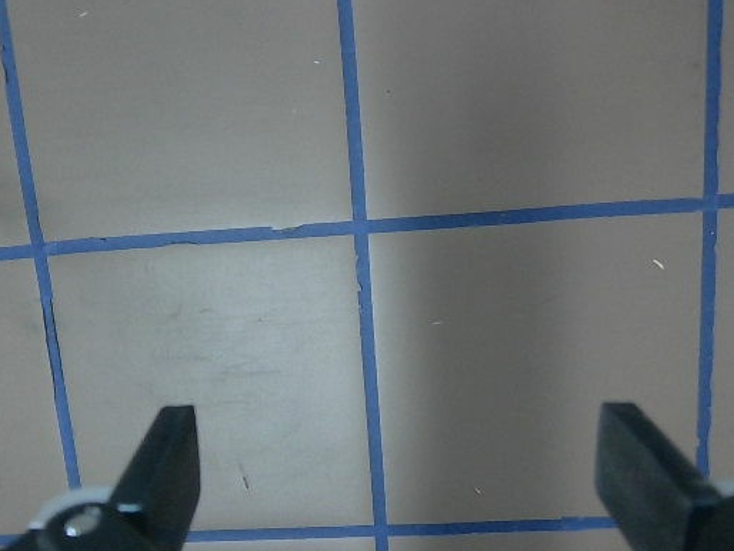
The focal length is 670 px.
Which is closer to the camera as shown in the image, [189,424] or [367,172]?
[189,424]

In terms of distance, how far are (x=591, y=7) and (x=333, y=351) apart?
29.4 centimetres

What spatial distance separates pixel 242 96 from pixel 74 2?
13.1 centimetres

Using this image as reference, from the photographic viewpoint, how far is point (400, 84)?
45.1 centimetres

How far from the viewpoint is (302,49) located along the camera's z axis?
44.9 centimetres

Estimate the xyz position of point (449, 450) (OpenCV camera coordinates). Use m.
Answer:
(0.061, 0.131, 0.506)

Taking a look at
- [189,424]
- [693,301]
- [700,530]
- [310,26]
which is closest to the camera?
[700,530]

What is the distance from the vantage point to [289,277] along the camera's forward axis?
0.483 metres

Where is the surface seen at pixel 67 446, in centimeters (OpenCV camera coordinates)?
(-23.4, 13.3, 51.9)

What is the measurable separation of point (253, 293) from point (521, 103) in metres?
0.231

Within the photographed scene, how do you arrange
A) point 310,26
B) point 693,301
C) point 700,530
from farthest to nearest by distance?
point 693,301 > point 310,26 > point 700,530

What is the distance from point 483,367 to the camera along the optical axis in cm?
49.1

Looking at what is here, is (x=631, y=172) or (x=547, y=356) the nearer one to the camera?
(x=631, y=172)

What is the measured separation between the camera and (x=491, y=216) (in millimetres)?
468

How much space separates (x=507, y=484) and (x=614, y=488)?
393 millimetres

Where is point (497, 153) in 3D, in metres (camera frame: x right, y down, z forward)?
(0.089, -0.084, 0.459)

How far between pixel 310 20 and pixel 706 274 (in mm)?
324

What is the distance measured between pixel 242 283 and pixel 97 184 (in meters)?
0.125

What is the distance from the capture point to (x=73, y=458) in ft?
1.709

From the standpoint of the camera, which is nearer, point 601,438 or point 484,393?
point 601,438

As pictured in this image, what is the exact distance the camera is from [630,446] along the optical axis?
0.424ft

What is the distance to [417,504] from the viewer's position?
20.35 inches

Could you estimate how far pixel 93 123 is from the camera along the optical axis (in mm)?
465
